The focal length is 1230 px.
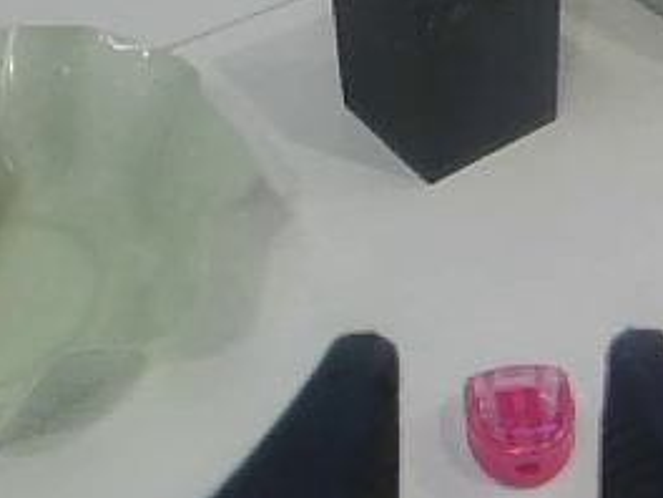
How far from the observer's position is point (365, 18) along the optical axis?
0.504 meters

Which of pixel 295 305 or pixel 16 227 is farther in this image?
pixel 16 227

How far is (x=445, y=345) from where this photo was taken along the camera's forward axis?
1.521ft

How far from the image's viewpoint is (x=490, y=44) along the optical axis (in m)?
0.491

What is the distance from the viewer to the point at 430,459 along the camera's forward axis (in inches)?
16.94

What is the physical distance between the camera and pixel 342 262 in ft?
1.636

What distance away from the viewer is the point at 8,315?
0.494 meters

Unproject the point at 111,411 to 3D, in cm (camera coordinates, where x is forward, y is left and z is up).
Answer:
(46.2, 7.7, -5.6)

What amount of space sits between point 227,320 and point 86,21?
0.732ft

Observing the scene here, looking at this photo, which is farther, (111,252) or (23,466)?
(111,252)

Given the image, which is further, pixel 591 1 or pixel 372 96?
pixel 591 1

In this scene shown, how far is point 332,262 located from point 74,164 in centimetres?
12.0

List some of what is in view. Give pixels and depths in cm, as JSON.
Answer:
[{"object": "pink sharpener", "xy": [521, 423], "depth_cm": 41.5}]

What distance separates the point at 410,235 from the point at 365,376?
0.398m

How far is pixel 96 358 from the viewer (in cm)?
44.5

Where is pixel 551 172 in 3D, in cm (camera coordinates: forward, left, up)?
(52.2, -9.4, 3.2)

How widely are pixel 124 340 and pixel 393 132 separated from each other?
145 mm

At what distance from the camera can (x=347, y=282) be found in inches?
19.33
